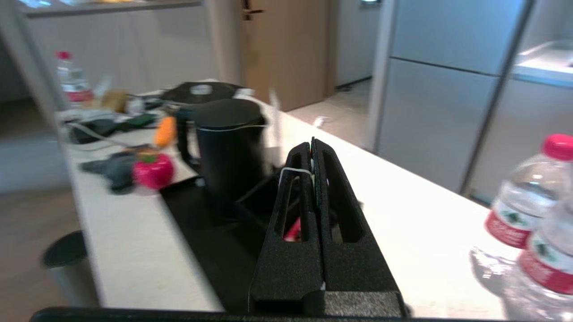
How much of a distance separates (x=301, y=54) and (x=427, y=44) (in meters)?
1.584

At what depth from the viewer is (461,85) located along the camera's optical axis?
1380mm

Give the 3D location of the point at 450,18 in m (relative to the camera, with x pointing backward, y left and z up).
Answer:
(-1.340, -0.767, 0.679)

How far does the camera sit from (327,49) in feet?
9.815

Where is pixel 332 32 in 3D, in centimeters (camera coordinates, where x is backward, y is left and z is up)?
(-294.4, -46.3, 133.3)

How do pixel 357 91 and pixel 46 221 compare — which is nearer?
pixel 46 221

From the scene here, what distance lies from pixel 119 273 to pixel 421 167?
1641 millimetres

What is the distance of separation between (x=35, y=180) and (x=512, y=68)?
3.213 metres

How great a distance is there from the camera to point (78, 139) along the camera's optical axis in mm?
842

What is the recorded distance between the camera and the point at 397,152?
71.44 inches

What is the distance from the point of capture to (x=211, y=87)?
120.4 cm

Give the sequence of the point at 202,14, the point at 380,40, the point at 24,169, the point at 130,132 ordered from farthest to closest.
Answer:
the point at 24,169
the point at 202,14
the point at 380,40
the point at 130,132

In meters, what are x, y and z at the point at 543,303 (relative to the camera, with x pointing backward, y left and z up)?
(-0.332, -0.299, -0.166)

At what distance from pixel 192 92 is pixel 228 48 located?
4.867 ft

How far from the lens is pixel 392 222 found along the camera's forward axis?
1.649 feet

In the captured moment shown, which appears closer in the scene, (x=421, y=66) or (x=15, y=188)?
(x=421, y=66)

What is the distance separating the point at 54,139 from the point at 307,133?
3157 mm

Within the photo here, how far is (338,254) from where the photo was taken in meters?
0.076

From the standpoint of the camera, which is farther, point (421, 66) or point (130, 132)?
point (421, 66)

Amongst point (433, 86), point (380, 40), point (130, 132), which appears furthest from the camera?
point (380, 40)

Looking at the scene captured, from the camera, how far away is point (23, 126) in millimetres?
3323

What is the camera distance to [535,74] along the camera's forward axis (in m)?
1.181

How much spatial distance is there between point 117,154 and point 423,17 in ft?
4.974
